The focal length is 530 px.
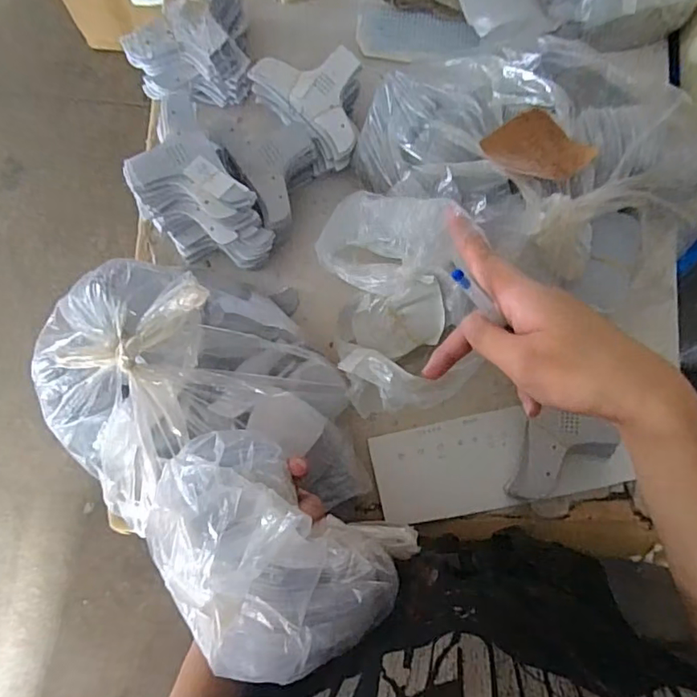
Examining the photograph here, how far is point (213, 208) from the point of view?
49.8 centimetres

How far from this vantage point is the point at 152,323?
0.418 meters

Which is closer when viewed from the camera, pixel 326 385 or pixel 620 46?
pixel 326 385

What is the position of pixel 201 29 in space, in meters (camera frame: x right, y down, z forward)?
(-0.153, -0.332, 0.577)

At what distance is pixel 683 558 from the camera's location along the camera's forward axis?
0.302m

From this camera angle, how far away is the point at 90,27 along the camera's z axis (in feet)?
5.218

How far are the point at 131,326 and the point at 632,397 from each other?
363 mm

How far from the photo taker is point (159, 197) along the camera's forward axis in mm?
505

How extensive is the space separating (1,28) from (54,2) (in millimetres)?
189

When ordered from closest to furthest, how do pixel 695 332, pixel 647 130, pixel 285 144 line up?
pixel 647 130 < pixel 285 144 < pixel 695 332

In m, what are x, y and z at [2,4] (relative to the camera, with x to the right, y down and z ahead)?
(-1.102, -1.087, 1.760)

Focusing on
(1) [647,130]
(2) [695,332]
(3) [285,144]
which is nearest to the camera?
(1) [647,130]

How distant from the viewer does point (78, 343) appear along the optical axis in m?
0.437

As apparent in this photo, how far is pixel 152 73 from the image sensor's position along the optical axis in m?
0.623

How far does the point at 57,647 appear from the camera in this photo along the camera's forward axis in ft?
4.525

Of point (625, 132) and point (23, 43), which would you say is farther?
point (23, 43)

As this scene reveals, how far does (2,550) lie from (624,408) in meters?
1.729

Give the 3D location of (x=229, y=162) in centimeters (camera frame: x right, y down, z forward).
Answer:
(-12.7, -19.6, 57.8)

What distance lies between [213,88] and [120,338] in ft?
1.228

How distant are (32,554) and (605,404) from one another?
1646mm

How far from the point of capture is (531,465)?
50.4cm

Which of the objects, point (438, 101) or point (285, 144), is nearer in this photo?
point (438, 101)

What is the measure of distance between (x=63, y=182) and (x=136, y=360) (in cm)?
142.7
